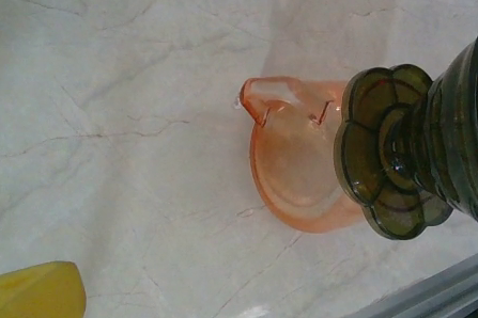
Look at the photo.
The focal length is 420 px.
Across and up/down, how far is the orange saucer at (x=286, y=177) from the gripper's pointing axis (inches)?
left by 0.1; down by 3.1
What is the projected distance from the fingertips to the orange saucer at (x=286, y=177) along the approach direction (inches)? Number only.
6.5
